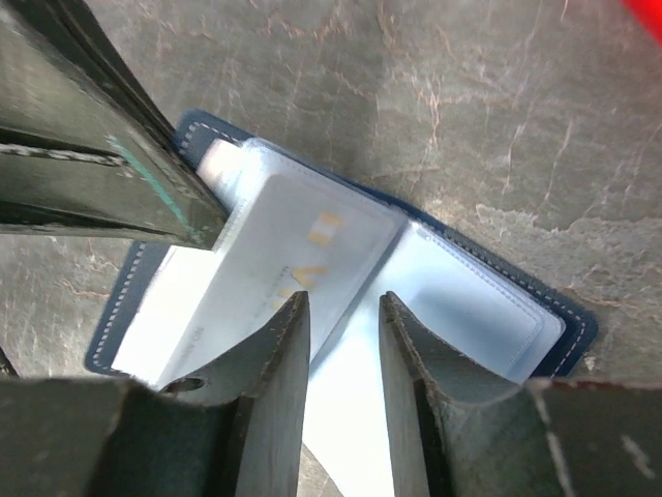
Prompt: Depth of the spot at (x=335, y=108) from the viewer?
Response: Looks like 18.5 centimetres.

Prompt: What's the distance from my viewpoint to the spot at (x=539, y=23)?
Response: Looks like 14.6 centimetres.

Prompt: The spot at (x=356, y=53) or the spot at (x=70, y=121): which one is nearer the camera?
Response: The spot at (x=70, y=121) is closer to the camera.

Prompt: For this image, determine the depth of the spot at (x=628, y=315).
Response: Approximately 13.0 centimetres.

